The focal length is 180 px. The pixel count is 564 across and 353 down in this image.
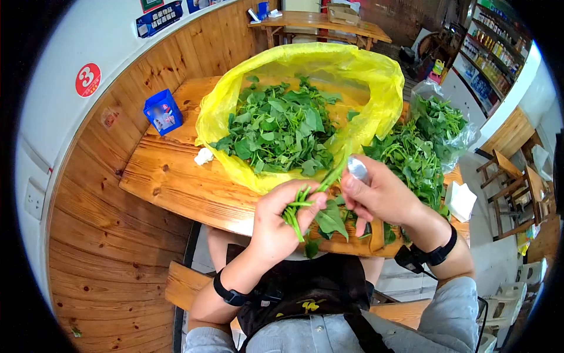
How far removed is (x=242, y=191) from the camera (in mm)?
419

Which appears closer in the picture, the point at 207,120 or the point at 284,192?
the point at 284,192

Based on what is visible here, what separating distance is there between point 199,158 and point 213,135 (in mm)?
73

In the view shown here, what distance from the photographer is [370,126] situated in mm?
384

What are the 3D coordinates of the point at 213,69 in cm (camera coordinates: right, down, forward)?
(-49.8, -66.7, 92.9)

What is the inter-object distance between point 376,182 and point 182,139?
0.55 meters

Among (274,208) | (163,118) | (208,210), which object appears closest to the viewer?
(274,208)

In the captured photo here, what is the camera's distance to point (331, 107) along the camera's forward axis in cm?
54.8

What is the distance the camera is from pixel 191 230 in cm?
98.8

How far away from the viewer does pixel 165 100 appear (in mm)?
415

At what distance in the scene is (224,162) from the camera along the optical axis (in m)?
0.40

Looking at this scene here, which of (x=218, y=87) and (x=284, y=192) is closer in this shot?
(x=284, y=192)

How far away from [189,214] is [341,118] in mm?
504

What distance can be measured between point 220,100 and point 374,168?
426mm

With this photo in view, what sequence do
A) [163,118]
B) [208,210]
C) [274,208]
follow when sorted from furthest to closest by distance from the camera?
[163,118]
[208,210]
[274,208]

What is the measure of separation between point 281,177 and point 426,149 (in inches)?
14.31

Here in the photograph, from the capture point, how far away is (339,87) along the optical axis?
0.59 meters

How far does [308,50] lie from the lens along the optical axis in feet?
1.34

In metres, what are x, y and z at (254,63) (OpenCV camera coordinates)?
(-0.097, -0.287, 0.397)

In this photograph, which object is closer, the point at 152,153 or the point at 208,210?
the point at 208,210

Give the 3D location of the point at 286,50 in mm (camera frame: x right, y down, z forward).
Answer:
(-17, -330, 402)

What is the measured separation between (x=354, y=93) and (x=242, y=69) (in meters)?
0.39

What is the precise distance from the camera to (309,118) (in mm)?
400
